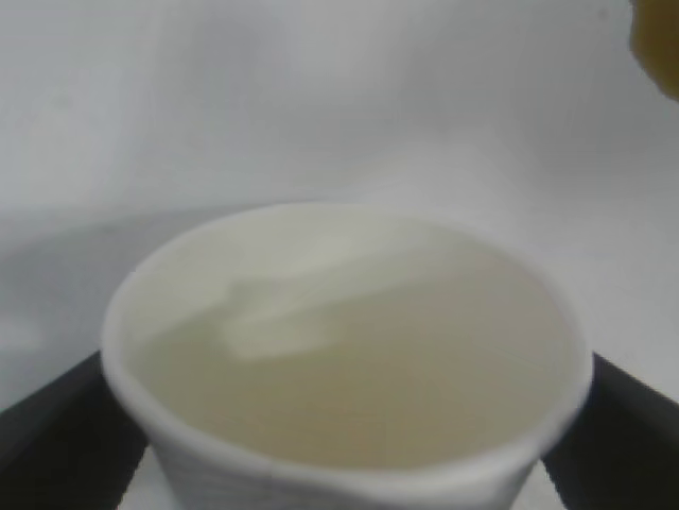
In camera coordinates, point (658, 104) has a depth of 12.9 cm.
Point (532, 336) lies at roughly 12.5 cm from the camera.
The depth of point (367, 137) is 13.6 cm.
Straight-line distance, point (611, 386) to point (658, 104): 7.2 cm.
